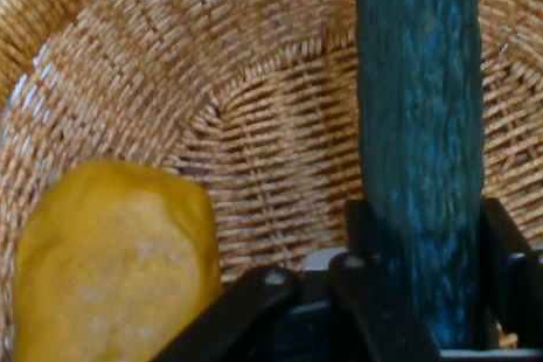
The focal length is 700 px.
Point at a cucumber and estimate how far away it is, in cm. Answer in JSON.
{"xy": [419, 72], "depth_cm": 16.1}
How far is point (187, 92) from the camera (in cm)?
26.7
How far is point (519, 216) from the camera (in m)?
0.23
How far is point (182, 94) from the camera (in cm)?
26.6
